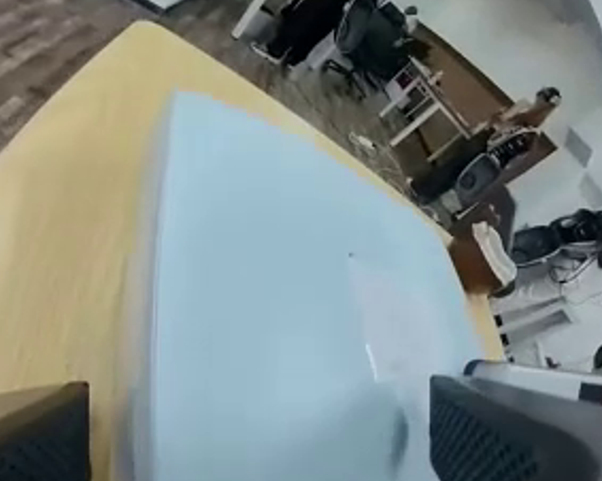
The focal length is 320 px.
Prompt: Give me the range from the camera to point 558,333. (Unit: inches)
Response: 89.9

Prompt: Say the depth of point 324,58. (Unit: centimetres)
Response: 322.9

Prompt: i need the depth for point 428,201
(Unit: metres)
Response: 3.165

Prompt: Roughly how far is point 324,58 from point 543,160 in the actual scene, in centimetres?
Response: 258.6

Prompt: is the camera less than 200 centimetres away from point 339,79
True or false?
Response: False.

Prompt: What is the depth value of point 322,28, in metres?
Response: 2.361

